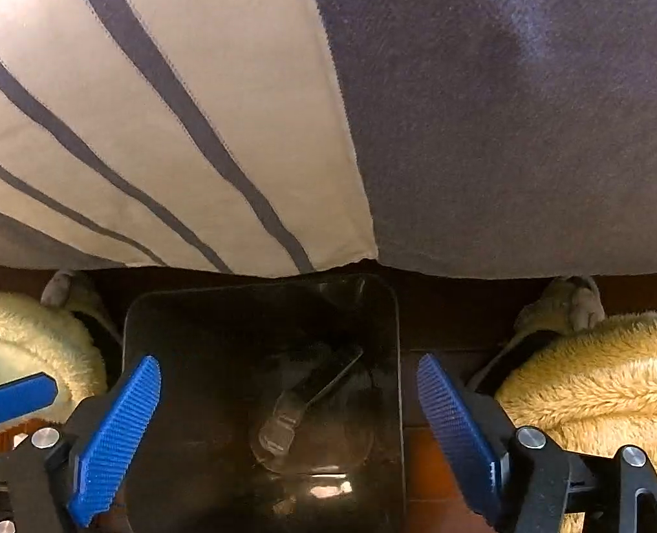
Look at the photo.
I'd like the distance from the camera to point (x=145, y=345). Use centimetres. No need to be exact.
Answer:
28
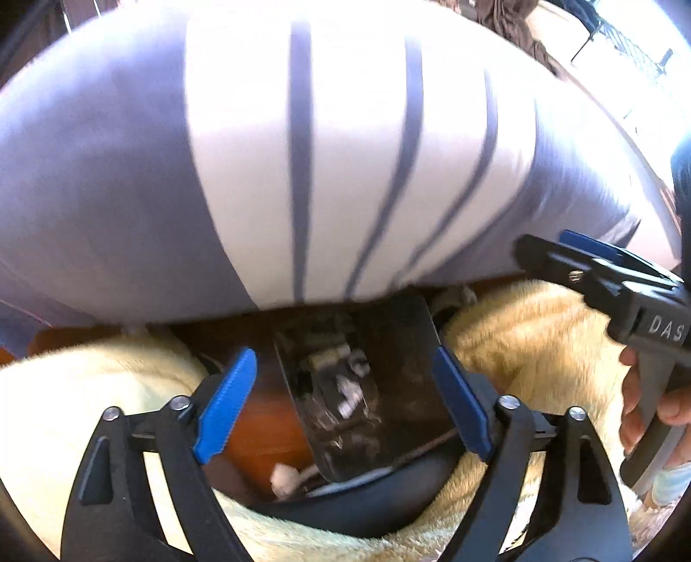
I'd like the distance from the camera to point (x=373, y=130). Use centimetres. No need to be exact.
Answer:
11
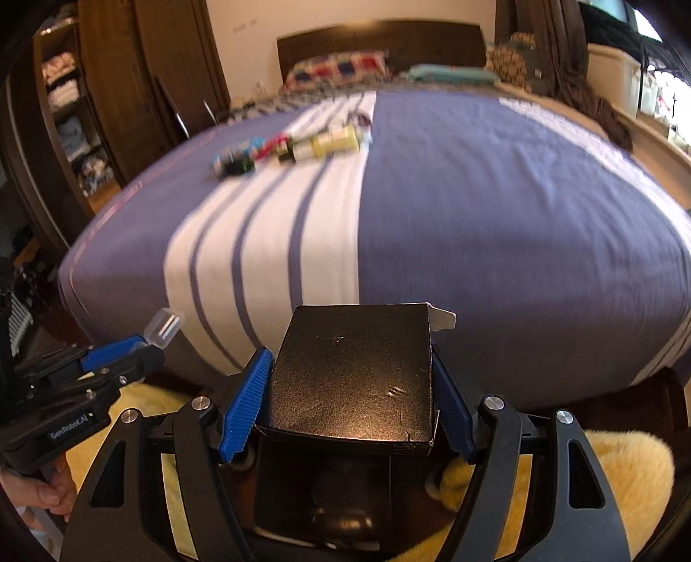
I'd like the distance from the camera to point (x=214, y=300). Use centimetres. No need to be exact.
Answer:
22
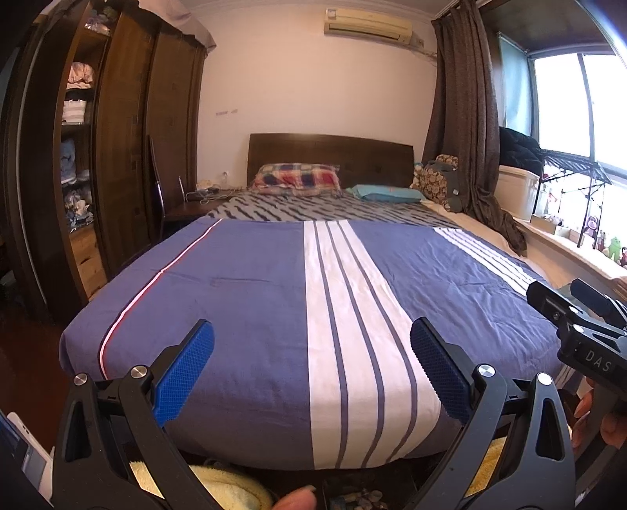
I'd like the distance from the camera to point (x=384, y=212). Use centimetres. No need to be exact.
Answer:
141
